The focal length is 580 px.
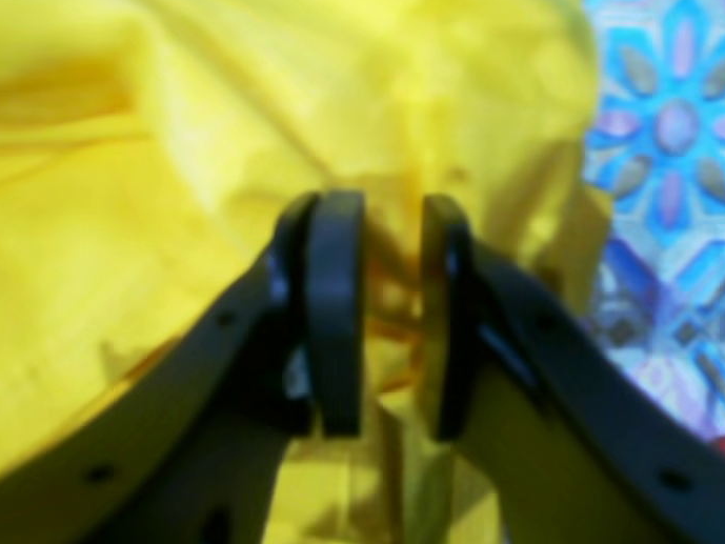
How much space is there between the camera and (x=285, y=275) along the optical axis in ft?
0.297

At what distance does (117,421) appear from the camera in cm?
6.7

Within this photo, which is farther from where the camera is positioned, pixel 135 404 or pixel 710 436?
pixel 710 436

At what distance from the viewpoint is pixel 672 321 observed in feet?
0.612

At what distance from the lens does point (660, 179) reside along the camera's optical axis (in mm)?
179

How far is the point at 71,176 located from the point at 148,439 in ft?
0.331

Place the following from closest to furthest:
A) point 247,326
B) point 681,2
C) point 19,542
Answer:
point 19,542 → point 247,326 → point 681,2

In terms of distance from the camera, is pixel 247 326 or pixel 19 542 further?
pixel 247 326

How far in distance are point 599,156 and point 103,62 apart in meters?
0.139

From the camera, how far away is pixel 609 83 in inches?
6.79

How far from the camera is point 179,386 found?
0.072 m

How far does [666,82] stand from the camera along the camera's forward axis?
0.575 feet

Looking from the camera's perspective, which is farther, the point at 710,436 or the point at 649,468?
the point at 710,436

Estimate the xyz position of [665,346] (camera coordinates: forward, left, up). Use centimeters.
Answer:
(18.7, -10.0, -2.5)

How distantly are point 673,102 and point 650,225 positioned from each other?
0.039m

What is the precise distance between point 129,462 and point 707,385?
0.194m

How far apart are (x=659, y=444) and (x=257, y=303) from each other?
0.181 feet

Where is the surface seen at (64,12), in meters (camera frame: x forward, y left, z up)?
(0.130, 0.066, 0.058)

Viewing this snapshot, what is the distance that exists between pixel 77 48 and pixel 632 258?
6.51 inches

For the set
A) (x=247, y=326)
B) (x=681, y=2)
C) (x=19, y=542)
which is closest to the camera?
(x=19, y=542)

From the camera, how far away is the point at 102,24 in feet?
0.428

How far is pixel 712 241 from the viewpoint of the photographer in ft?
0.607

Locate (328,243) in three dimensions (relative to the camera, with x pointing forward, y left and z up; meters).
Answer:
(0.092, 0.005, 0.005)
